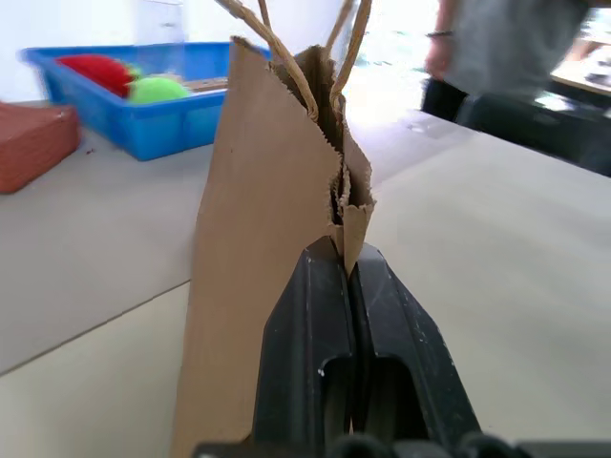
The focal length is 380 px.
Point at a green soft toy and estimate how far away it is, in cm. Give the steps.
Pixel: (149, 90)
Edge pixels: (130, 90), (187, 90)
Size in the image = 187 - 130 = 57 px
Real size ≈ 6.0 cm
Distance from the camera = focal length × real size / size in the image = 380 × 6.0 / 57 = 40.0 cm
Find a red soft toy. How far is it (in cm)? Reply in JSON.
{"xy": [107, 72], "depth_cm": 43.8}
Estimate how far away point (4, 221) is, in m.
0.273
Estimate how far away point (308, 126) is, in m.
0.099
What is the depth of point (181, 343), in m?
0.207
